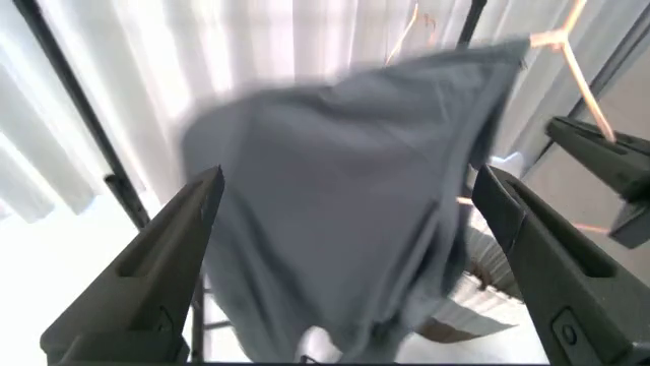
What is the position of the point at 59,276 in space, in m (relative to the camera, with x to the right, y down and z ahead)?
(-1.030, 0.351, 1.275)

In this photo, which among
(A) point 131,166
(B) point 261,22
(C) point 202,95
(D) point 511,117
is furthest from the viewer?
(D) point 511,117

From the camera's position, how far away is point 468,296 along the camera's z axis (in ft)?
3.001

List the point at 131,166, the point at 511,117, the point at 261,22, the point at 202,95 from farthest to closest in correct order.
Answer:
the point at 511,117 > the point at 131,166 > the point at 202,95 > the point at 261,22

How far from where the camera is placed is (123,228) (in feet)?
4.713

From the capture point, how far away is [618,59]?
1.382m

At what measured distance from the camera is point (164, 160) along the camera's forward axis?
142.0 centimetres

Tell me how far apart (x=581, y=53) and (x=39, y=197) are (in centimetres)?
238.2

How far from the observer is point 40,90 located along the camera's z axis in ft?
3.542

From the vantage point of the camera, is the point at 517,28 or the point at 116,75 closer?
the point at 116,75

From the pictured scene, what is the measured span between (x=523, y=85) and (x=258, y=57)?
1.177 meters

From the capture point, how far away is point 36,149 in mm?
1209

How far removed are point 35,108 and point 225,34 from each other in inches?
28.25

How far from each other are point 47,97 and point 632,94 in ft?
7.085

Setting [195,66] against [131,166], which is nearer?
[195,66]

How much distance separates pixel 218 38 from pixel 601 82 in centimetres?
161.4

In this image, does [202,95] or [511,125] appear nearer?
[202,95]

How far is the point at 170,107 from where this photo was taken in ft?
4.078

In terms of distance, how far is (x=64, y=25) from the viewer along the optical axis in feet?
3.103

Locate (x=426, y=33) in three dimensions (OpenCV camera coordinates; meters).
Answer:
(0.373, -0.556, 1.198)

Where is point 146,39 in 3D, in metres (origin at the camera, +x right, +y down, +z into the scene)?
(-0.560, -0.464, 1.036)

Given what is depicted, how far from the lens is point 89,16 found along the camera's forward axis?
94.7 centimetres

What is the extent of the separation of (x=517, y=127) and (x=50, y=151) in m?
2.115
